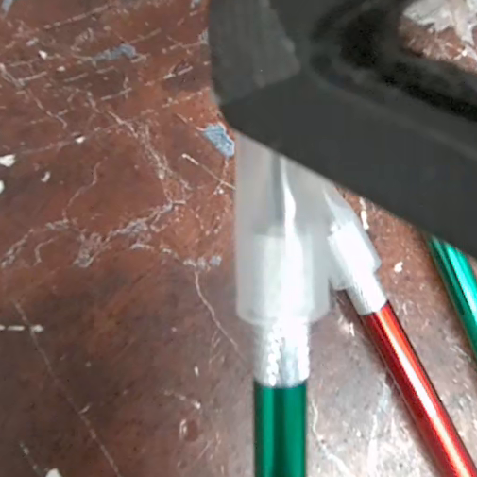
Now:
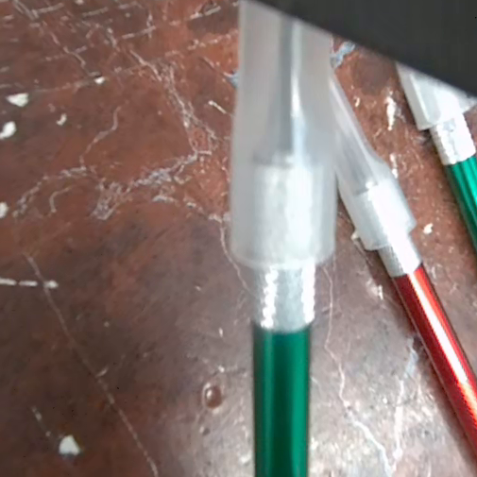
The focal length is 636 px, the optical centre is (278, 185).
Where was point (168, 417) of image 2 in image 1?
[147, 451]
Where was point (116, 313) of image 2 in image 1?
[97, 354]
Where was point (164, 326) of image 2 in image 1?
[143, 365]
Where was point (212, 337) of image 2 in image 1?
[187, 375]
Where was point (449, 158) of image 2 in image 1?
hidden
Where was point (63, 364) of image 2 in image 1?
[48, 402]
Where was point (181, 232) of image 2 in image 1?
[158, 277]
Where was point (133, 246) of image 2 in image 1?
[112, 291]
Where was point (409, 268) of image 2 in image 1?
[376, 306]
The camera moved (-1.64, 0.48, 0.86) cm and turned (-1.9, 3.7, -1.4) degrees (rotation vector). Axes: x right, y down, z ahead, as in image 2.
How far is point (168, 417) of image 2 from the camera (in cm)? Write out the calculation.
In image 1: (147, 451)
Lens distortion: small, but non-square pixels can throw off triangulation
Depth by eye ≈ 13.1 cm
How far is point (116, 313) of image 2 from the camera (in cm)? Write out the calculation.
In image 1: (97, 354)
Lens distortion: small, but non-square pixels can throw off triangulation
Depth by eye ≈ 12.9 cm
